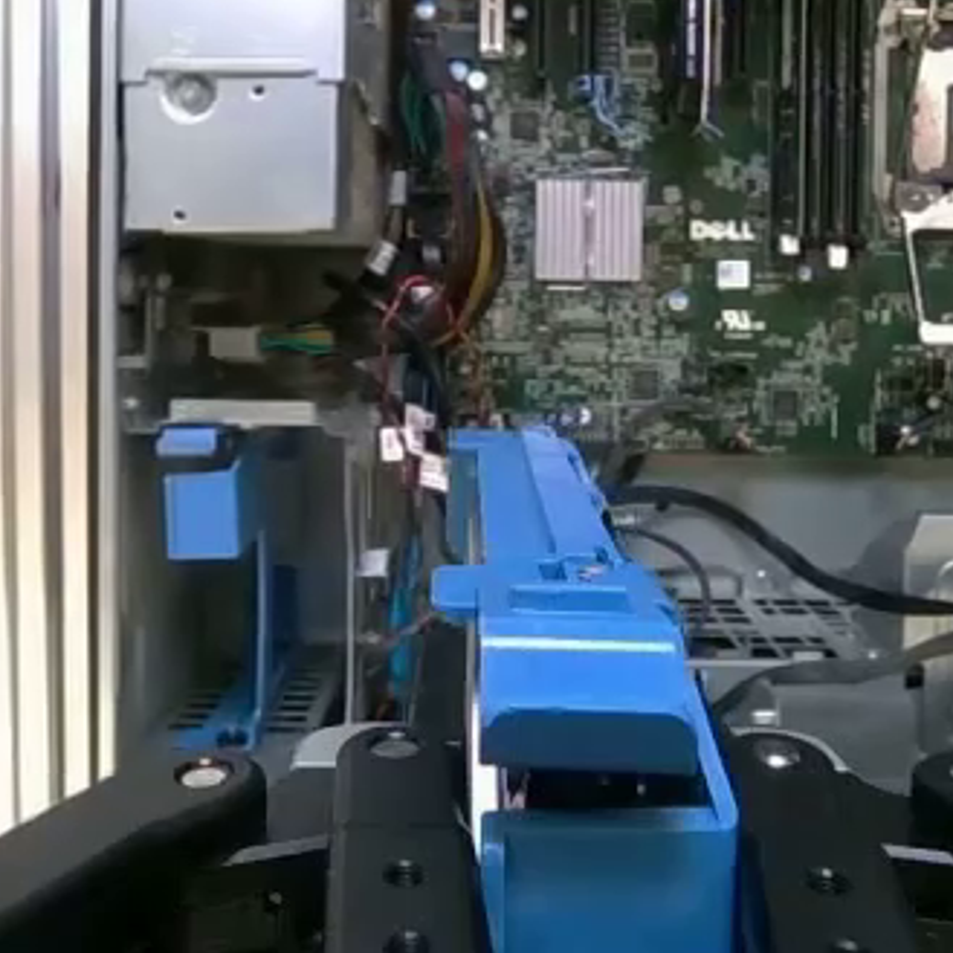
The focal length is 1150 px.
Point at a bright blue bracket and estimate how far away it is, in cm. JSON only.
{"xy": [583, 664], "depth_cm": 10.2}
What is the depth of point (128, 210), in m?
0.339
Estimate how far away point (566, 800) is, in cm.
9.7
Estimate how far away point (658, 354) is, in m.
0.483
